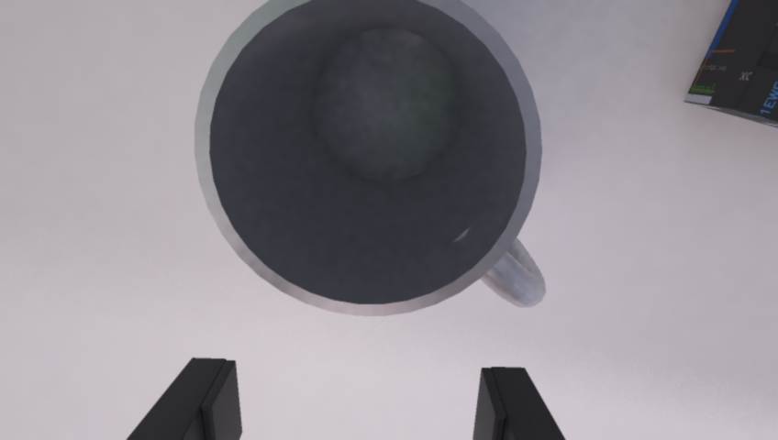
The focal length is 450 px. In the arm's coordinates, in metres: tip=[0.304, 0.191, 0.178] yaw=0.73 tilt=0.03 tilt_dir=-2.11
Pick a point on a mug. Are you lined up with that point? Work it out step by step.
Mug: pixel (372, 153)
Spot straight below the gripper: (382, 217)
Gap right in the picture ≈ -0.006 m
Gap up in the picture ≈ 0.031 m
Picture right, in the arm's axes = (cos(yaw), sin(yaw)) = (cos(0.73), sin(0.73)) = (0.745, 0.667)
Picture up, in the arm's axes = (-sin(yaw), cos(yaw)) = (-0.667, 0.745)
Move = gap right × picture right + gap up × picture up = -0.006 × (0.745, 0.667) + 0.031 × (-0.667, 0.745) = (-0.025, 0.019) m
Goal = tip + move = (0.304, 0.191) + (-0.025, 0.019) = (0.279, 0.210) m
Length of the move = √((-0.025)² + 0.019²) = 0.031 m
Lined up (within 0.02 m)? 0.031 ≥ 0.02, so no
